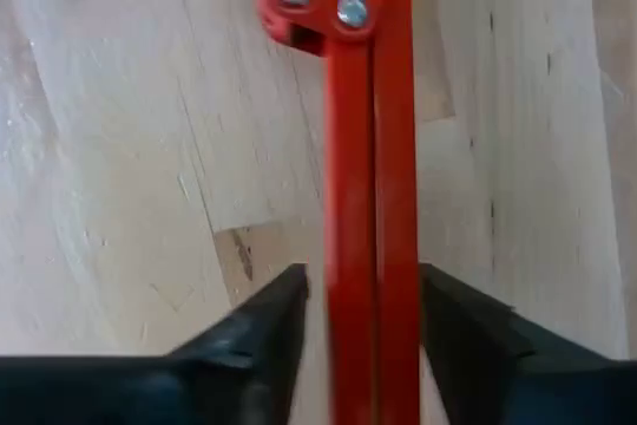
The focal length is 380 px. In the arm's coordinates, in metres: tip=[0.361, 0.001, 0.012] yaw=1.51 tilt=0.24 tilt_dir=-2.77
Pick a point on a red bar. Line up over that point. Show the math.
Red bar: pixel (370, 213)
Spot straight below the gripper: (365, 283)
Gap right in the image: about 0.002 m
Gap up in the image: about 0.023 m
Image right, in the arm's axes = (cos(yaw), sin(yaw)) = (cos(1.51), sin(1.51)) = (0.061, 0.998)
Image up, in the arm's axes = (-sin(yaw), cos(yaw)) = (-0.998, 0.061)
Move = gap right * image right + gap up * image up = 0.002 * (0.061, 0.998) + 0.023 * (-0.998, 0.061) = (-0.023, 0.003) m
Goal = tip + move = (0.361, 0.001) + (-0.023, 0.003) = (0.338, 0.004) m
Distance to move = sqrt((-0.023)^2 + 0.003^2) = 0.023 m
Lined up already (within 0.02 m)? 0.023 >= 0.02, so no
